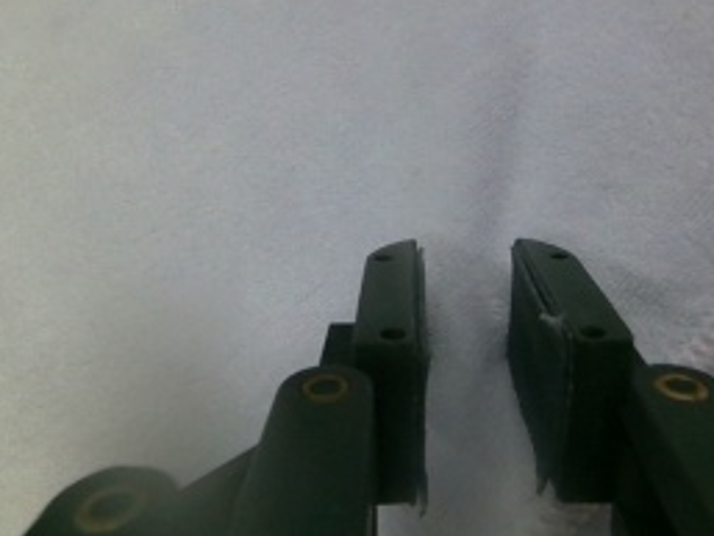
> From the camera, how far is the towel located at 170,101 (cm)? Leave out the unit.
18.0
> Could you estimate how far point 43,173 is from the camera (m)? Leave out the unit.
0.188
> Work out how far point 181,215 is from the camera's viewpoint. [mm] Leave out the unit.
167
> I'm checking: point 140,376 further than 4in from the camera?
yes
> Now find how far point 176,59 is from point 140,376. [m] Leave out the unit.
0.096
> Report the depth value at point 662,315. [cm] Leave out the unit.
10.2
